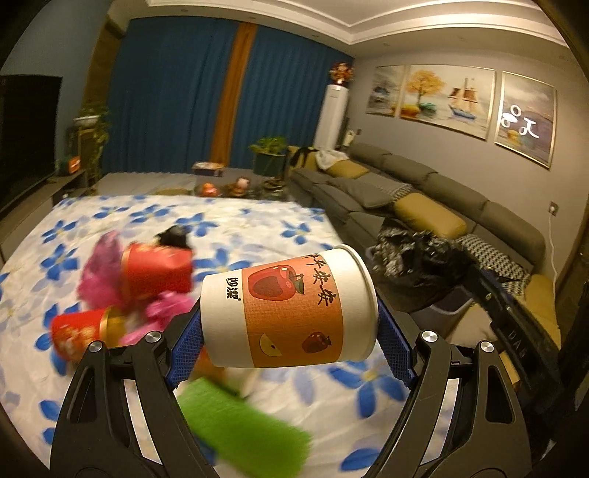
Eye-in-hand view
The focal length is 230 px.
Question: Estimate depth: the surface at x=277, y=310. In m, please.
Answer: 0.09 meters

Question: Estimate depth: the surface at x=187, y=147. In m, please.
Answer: 2.75 meters

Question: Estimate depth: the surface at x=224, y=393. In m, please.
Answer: 0.16 meters

